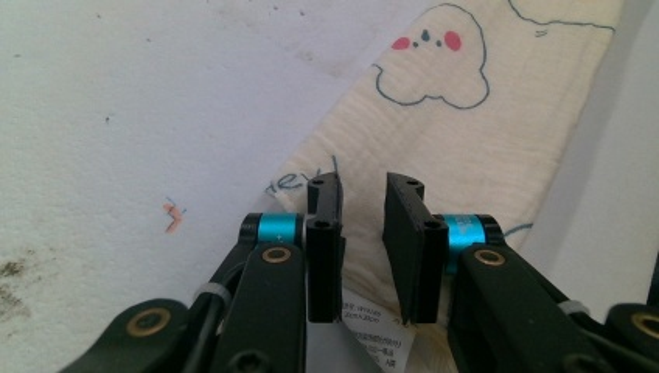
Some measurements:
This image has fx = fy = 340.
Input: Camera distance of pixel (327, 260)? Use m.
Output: About 0.074 metres
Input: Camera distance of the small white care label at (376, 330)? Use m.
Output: About 0.088 metres
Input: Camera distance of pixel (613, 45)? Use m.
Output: About 0.178 metres
